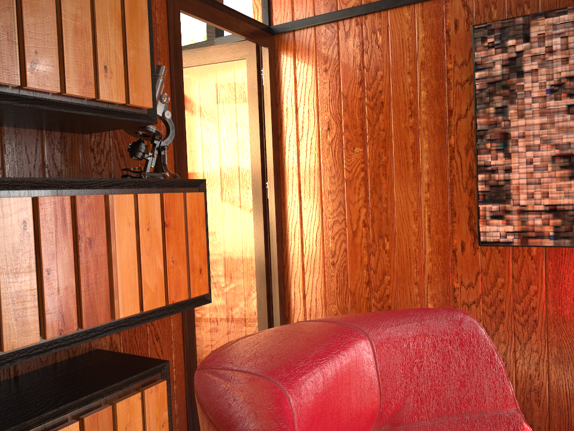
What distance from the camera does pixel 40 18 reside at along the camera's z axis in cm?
112

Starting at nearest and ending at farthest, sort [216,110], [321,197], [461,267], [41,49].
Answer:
1. [41,49]
2. [461,267]
3. [321,197]
4. [216,110]

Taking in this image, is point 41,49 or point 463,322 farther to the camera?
point 41,49

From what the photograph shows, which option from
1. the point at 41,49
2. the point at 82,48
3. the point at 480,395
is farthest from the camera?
the point at 82,48

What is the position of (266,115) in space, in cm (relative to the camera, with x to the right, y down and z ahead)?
(-10, -49, 254)

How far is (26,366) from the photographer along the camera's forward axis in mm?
1418

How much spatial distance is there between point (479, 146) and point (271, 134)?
972 mm

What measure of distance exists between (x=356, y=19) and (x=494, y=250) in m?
1.17

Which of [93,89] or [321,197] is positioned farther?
[321,197]

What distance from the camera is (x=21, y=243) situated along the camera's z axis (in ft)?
3.53

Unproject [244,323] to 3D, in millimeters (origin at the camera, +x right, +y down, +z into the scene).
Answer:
(-218, 548, 2638)

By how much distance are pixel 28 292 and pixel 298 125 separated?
1.65 meters

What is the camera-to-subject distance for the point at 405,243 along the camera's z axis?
7.44 feet

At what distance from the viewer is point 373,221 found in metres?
2.33

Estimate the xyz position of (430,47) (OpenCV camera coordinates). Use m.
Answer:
(0.60, -0.70, 2.16)

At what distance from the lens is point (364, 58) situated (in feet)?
7.58

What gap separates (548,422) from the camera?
6.61 ft

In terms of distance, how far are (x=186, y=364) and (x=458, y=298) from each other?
3.72ft

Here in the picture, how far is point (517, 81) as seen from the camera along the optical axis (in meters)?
1.94

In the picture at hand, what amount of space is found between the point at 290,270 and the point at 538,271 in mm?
1116

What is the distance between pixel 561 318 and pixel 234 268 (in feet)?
4.87

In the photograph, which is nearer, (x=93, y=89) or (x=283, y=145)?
(x=93, y=89)

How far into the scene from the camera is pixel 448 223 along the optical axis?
2.17 meters
